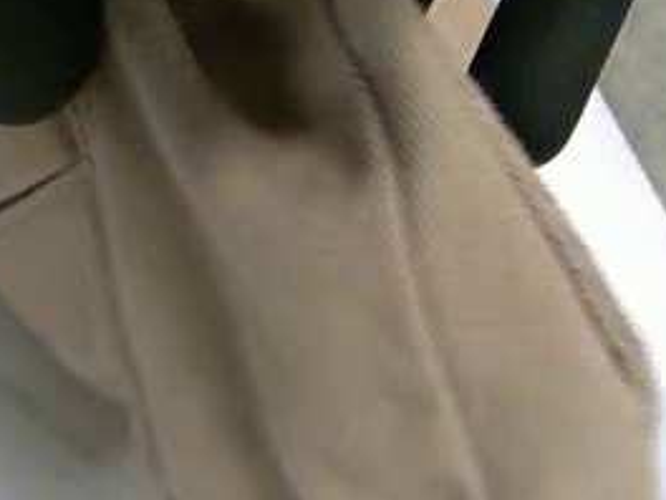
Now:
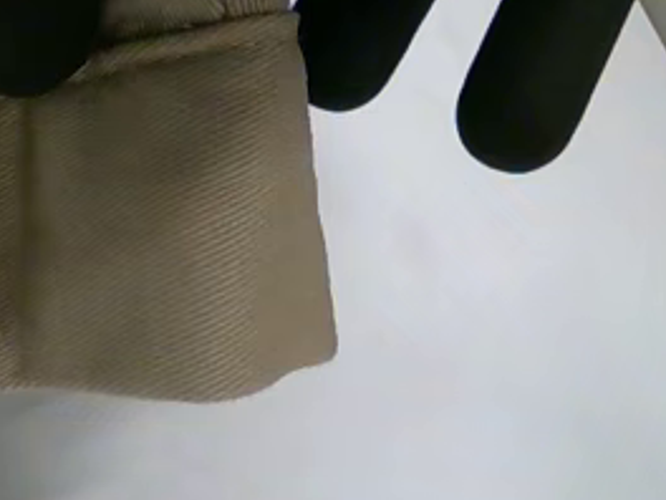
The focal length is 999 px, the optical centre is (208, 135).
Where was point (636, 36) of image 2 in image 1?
hidden
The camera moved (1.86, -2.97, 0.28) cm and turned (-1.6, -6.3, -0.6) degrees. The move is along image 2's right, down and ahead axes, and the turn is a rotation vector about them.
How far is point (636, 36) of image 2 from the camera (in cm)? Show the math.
Match in image 1: hidden, so can't triangulate
Depth ≈ 56.8 cm
